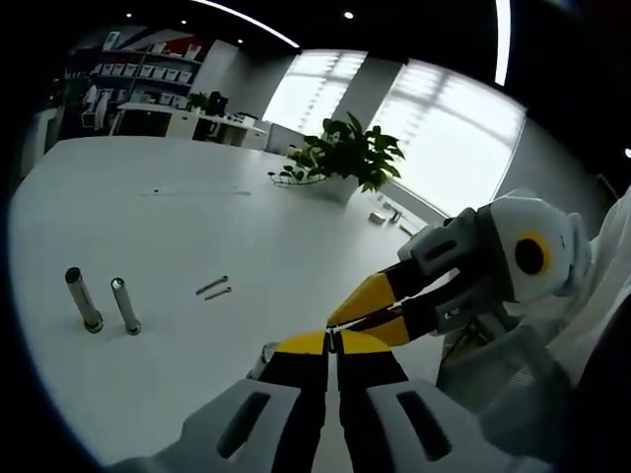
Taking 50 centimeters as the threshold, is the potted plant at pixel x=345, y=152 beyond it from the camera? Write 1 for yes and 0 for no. 1
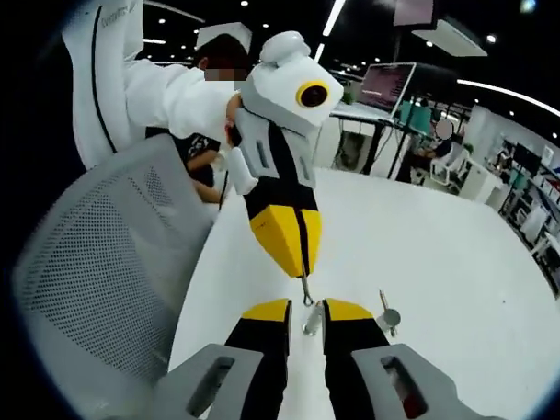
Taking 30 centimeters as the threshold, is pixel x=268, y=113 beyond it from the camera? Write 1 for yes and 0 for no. 0
